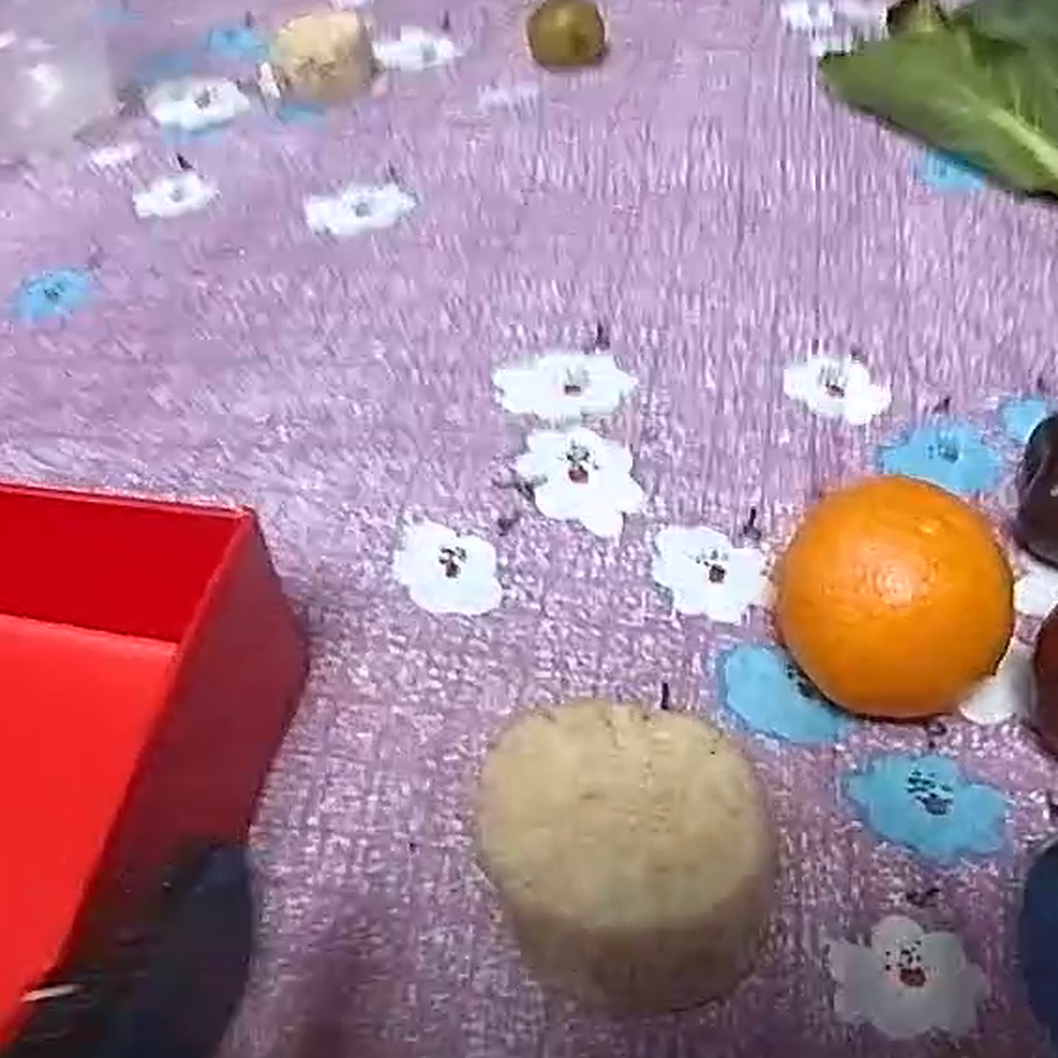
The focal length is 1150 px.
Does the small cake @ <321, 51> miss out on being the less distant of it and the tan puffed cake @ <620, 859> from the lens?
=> yes
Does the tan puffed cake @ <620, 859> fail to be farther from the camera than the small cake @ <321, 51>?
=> yes
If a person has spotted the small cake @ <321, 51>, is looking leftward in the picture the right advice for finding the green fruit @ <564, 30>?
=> no
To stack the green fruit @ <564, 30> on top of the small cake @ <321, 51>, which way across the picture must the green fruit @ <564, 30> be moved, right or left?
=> left
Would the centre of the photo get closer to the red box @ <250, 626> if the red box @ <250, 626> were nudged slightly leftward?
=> no
